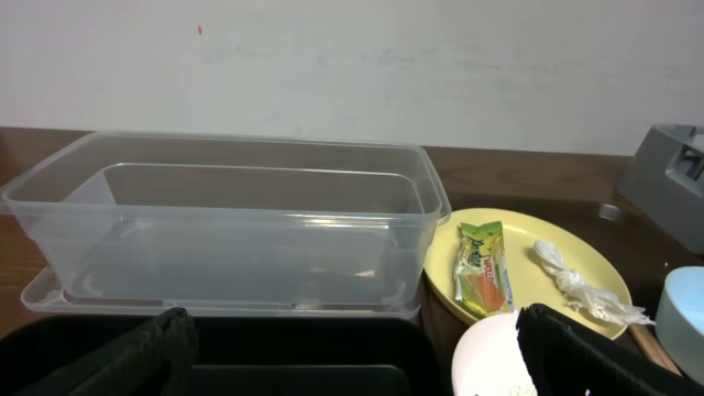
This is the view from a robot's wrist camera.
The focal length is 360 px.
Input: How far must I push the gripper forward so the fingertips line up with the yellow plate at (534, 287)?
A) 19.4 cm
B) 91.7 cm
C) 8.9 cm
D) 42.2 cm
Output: A
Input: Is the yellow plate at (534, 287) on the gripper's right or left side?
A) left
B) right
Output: B
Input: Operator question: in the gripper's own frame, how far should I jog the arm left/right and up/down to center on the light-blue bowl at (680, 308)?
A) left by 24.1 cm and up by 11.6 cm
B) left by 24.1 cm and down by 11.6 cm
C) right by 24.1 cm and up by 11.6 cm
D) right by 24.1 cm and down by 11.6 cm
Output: D
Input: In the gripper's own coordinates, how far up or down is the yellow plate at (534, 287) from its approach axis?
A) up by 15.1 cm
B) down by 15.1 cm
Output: B
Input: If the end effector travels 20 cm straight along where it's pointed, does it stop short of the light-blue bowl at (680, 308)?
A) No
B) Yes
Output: A
